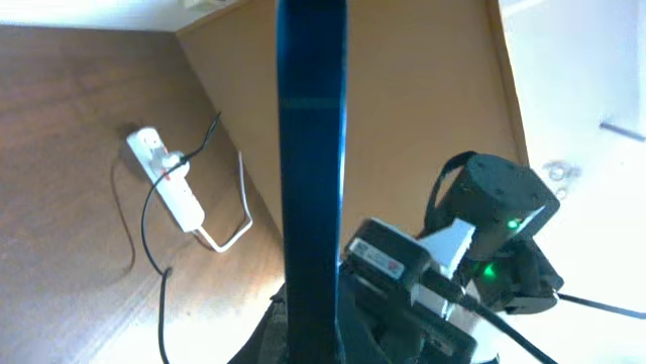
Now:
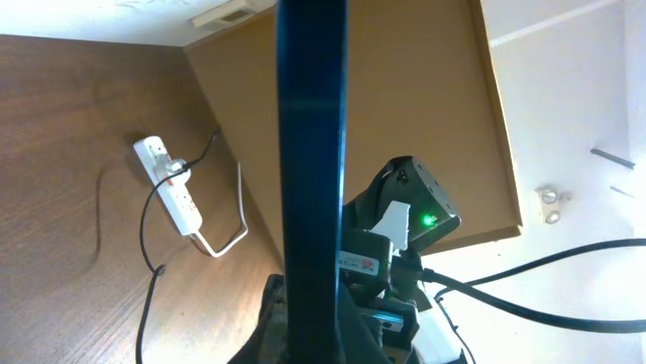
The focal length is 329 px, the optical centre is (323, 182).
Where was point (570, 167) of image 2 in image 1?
[578, 142]
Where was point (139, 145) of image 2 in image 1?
[133, 138]
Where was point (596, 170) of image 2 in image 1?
[604, 145]
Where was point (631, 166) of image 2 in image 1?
[642, 139]
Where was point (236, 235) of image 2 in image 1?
[240, 227]
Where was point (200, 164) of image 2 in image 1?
[199, 155]
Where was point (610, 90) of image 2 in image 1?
[620, 61]
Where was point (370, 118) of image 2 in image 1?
[376, 100]
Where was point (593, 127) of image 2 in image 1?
[601, 101]
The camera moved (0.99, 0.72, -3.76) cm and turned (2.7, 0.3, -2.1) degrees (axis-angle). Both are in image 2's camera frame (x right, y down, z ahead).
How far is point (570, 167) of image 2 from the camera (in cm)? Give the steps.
Same point in image 1: (578, 142)
Lens distortion: small
Corrected for the turn = (578, 142) rotated by (-2.7, -0.3, 2.1) degrees = (575, 167)
Shift in x = 575 - 570 = 5 px, too small to triangulate
Depth: about 255.2 cm
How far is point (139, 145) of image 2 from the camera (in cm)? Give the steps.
Same point in image 1: (133, 138)
Lens distortion: small
Corrected for the turn = (133, 138) rotated by (-2.7, -0.3, 2.1) degrees = (133, 147)
Shift in x = 133 - 139 = -6 px, too small to triangulate
Depth: about 60.8 cm
